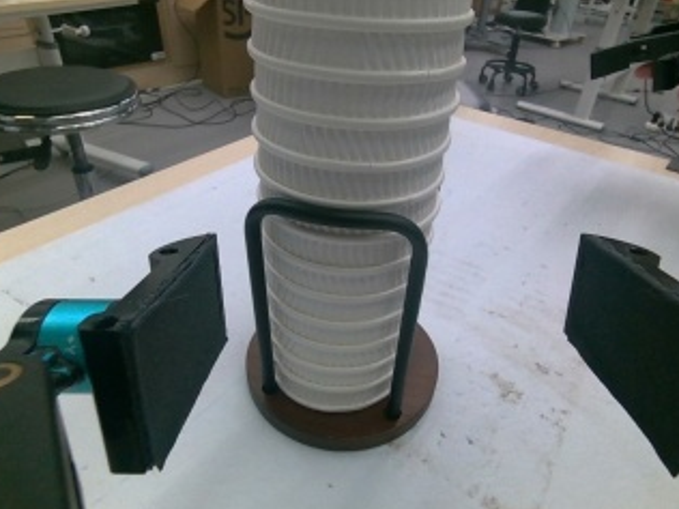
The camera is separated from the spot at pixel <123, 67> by 2569 mm.
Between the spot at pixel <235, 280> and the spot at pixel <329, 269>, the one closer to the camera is the spot at pixel <329, 269>.
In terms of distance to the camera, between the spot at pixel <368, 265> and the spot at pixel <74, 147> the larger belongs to the spot at pixel <74, 147>.
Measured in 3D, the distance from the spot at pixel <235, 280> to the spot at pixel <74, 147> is 988 mm.
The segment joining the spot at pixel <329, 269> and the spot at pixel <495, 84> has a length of 3305 mm.
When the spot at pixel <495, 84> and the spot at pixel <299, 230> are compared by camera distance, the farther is the spot at pixel <495, 84>.
